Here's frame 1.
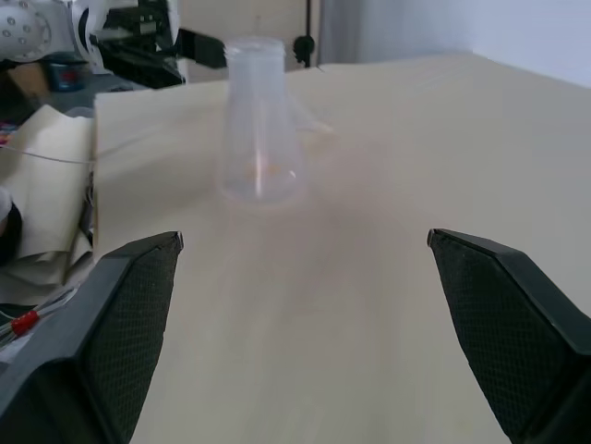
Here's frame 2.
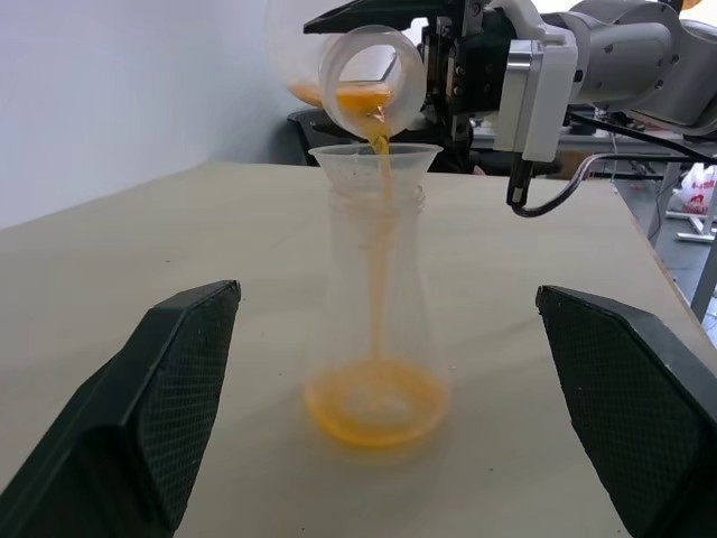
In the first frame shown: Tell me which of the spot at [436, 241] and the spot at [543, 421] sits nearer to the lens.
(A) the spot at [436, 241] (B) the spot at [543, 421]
(B) the spot at [543, 421]
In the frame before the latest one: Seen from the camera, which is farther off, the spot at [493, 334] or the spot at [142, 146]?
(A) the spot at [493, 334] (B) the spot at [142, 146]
(B) the spot at [142, 146]
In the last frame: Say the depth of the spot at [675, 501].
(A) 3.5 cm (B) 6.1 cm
(B) 6.1 cm
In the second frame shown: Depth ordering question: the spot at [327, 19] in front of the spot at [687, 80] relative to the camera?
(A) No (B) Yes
(B) Yes
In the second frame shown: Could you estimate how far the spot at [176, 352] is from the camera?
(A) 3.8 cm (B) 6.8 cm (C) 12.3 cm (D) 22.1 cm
(B) 6.8 cm
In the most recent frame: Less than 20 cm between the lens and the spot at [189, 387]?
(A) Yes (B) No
(A) Yes
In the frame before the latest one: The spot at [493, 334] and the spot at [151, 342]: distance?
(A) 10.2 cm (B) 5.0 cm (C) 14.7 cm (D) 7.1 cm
(D) 7.1 cm
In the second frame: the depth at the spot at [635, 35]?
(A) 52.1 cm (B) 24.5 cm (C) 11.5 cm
(B) 24.5 cm
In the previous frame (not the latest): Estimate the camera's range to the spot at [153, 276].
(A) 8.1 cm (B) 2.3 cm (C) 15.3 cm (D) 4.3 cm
(A) 8.1 cm
